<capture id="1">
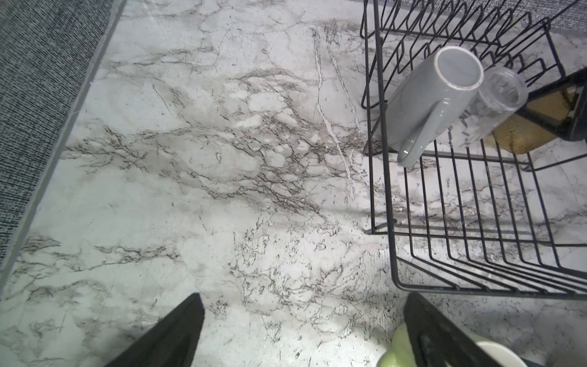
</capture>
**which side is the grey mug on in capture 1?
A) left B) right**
B

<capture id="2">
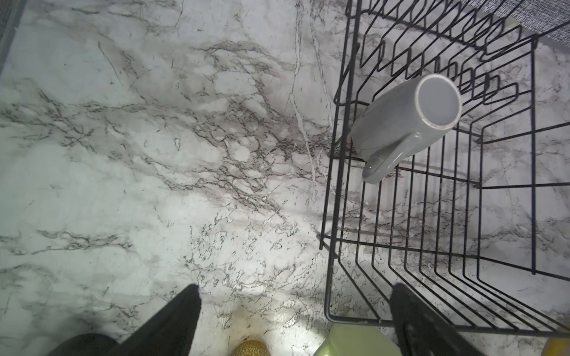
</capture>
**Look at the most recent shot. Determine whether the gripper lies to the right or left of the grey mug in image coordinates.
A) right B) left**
B

